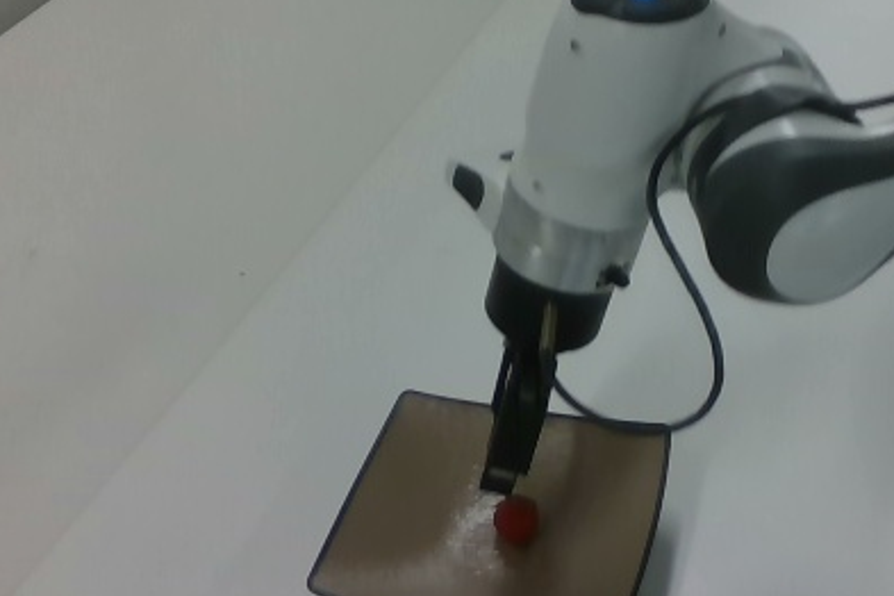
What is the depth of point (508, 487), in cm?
89.1
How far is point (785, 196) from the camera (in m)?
0.679
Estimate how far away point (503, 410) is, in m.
0.823
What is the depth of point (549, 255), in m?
0.780
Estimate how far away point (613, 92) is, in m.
0.710
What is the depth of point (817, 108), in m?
0.715
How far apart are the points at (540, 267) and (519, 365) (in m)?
0.080
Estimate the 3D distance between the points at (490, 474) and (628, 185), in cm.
22.4
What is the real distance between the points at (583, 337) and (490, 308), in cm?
5.9
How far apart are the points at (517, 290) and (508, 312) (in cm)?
1.9
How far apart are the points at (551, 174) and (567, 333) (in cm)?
11.3
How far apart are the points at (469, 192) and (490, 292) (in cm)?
6.2
